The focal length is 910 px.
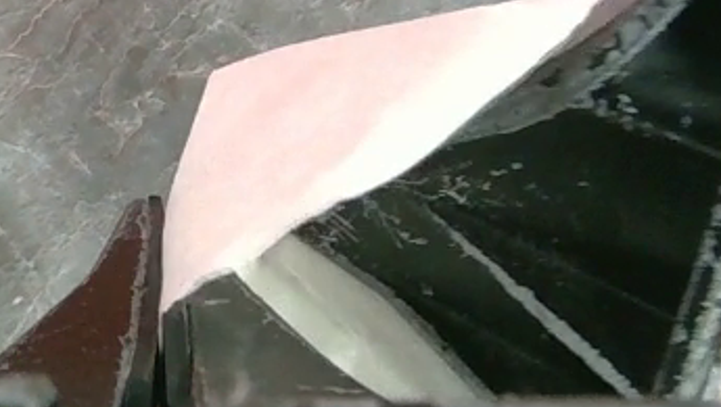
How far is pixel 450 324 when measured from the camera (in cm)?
15.8

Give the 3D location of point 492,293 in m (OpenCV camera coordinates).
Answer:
(0.019, 0.014, 0.150)

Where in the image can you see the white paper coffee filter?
(366, 120)

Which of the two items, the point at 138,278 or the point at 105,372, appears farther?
the point at 138,278

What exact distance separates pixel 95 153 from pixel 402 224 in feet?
0.796

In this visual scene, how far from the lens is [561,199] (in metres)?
0.131

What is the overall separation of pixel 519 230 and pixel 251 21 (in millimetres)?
281

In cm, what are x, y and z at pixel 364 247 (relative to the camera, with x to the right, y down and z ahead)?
(0.0, 0.7, 15.9)

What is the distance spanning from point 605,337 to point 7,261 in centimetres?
26.9

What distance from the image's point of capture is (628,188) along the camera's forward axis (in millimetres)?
122

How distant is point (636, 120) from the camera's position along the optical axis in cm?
11.5

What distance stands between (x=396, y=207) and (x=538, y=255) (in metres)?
0.023

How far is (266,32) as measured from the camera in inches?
15.81

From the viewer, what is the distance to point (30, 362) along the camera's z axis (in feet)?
0.267

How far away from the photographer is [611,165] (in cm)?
12.2

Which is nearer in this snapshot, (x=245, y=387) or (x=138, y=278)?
(x=245, y=387)

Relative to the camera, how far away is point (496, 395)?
0.157 m
